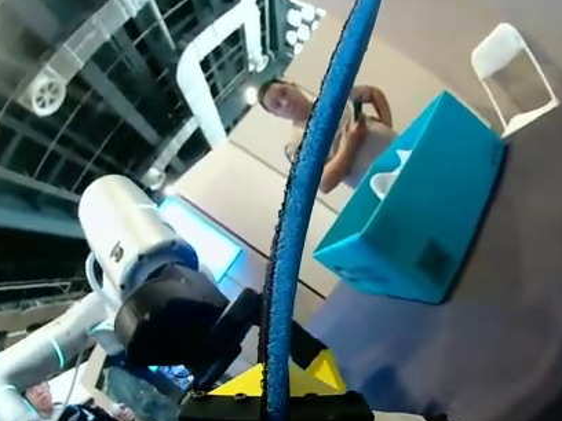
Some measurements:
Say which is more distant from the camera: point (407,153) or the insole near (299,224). point (407,153)
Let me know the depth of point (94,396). approx. 1.882 m
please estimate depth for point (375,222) approx. 0.325 m
